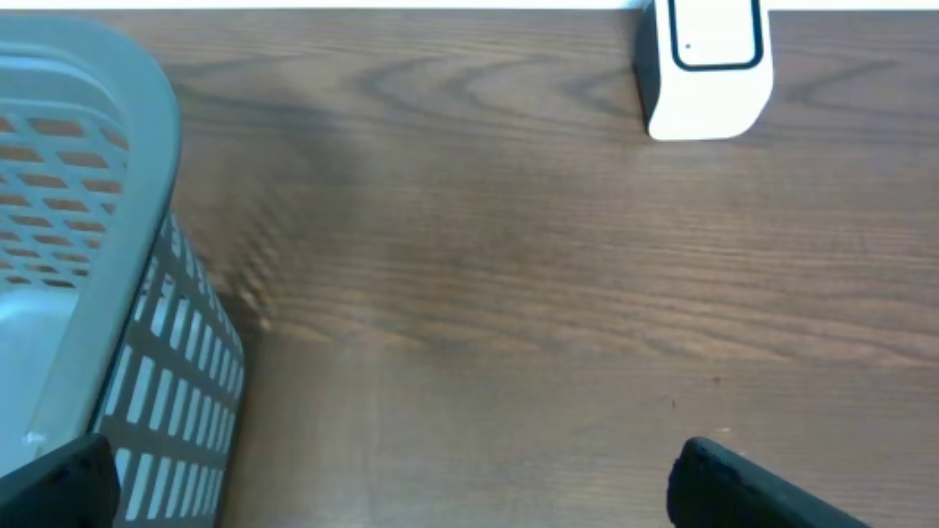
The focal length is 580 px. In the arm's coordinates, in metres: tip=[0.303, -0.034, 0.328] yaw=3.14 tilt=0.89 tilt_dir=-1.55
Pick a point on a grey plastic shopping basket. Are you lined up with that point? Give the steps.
Grey plastic shopping basket: pixel (9, 280)
Going straight down, the gripper lands at: (402, 517)
Gap right in the image ≈ -0.298 m
Gap up in the image ≈ 0.163 m
Image right, in the arm's axes = (cos(yaw), sin(yaw)) = (cos(3.14), sin(3.14)) = (-1.000, 0.002)
Image up, in the arm's axes = (-sin(yaw), cos(yaw)) = (-0.002, -1.000)
Move = gap right * image right + gap up * image up = -0.298 * (-1.000, 0.002) + 0.163 * (-0.002, -1.000) = (0.298, -0.164) m
Target = tip + move = (0.303, -0.034) + (0.298, -0.164) = (0.601, -0.198) m
Length of the move = sqrt(0.298^2 + (-0.164)^2) = 0.340 m
Lined up (within 0.02 m)? 0.340 >= 0.02, so no
